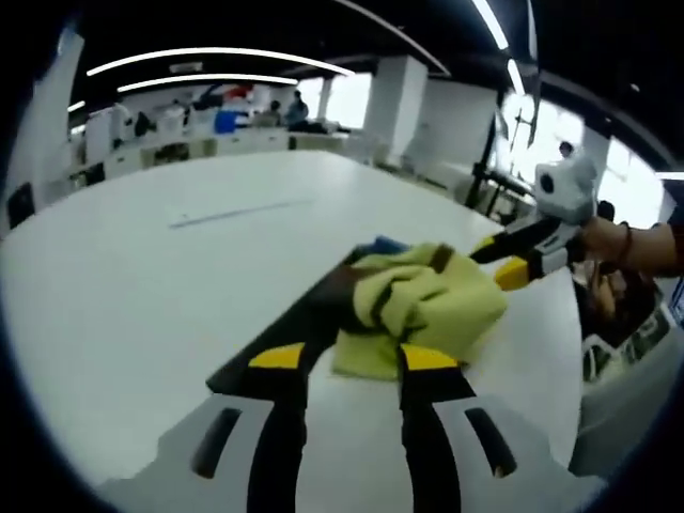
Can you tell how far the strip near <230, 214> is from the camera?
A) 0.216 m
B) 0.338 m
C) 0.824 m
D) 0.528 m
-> B
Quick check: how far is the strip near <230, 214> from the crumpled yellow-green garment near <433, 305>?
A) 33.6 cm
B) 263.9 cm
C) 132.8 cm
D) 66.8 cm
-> A
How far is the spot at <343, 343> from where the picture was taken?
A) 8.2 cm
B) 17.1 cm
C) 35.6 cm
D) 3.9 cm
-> B
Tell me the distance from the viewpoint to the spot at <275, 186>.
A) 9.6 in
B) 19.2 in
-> B
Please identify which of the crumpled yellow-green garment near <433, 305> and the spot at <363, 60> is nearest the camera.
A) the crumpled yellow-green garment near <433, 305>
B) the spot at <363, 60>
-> A
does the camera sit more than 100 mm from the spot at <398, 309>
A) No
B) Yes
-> B
